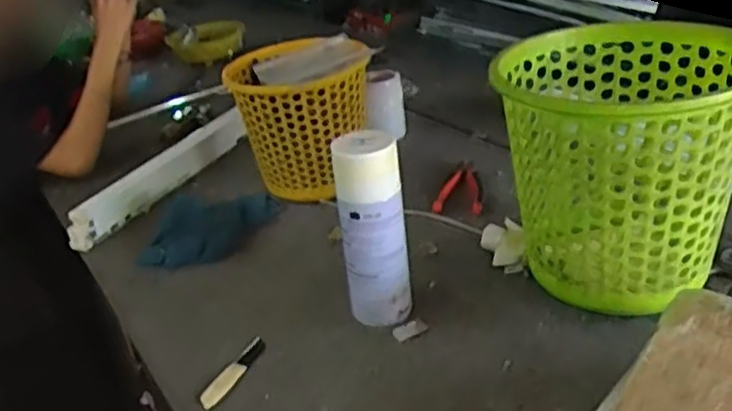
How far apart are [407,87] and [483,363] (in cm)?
65.2

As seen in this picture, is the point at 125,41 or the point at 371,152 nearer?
the point at 371,152

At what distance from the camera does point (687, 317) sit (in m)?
0.576

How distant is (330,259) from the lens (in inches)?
36.97

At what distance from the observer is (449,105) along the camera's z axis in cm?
150.4

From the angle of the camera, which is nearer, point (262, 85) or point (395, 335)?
point (395, 335)

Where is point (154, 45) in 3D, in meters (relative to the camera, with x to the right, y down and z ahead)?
(-0.586, -0.443, 1.983)

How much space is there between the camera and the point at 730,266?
2.676 feet

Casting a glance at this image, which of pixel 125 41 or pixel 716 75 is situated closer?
pixel 716 75

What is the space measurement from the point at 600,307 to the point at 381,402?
0.252m

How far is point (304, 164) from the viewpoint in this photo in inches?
40.86

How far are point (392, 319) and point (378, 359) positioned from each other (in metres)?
0.057

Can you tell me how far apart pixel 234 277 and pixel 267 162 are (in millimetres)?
210

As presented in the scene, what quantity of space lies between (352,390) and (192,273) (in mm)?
306

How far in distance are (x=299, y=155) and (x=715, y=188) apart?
550 mm

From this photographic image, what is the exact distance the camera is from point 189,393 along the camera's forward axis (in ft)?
2.401

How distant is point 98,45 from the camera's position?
49.32 inches

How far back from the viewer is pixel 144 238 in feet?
3.395

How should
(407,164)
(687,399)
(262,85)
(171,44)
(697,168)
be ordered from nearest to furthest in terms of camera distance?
(687,399) < (697,168) < (262,85) < (407,164) < (171,44)

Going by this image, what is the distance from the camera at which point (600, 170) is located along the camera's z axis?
2.151 feet

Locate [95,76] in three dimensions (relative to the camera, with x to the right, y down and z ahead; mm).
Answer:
(-475, -226, 1254)

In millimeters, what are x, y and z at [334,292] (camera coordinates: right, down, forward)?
(-38, 106, 878)

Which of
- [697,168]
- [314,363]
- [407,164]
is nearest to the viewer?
[697,168]
